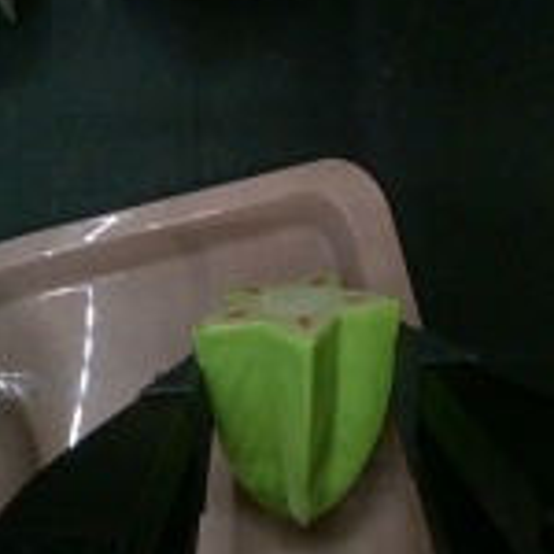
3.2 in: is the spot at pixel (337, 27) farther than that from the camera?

yes

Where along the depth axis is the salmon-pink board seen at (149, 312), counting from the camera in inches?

7.1 in

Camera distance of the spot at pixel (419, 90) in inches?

7.6 in

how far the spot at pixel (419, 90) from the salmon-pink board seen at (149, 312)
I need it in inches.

4.1 in

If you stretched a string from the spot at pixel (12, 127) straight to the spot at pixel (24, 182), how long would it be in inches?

0.6 in

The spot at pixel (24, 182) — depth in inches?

7.4 in

